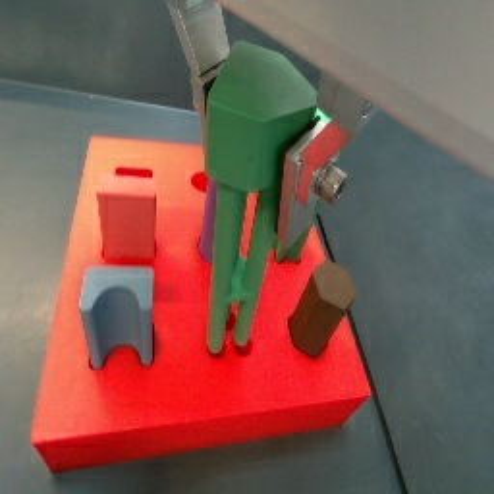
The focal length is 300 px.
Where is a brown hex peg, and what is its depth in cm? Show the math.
Position in the image: (323, 309)
Opposite edges: (301, 297), (339, 319)
Size in pixels = √((339 - 301)² + (319 - 297)²) = 44 px
Real size ≈ 3.0 cm
Distance from the camera = focal length × real size / size in pixels = 300 × 3.0 / 44 = 20.5 cm
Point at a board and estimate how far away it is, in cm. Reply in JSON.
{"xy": [184, 396], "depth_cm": 19.8}
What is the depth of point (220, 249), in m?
0.164
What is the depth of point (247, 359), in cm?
22.2
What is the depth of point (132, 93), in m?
0.451
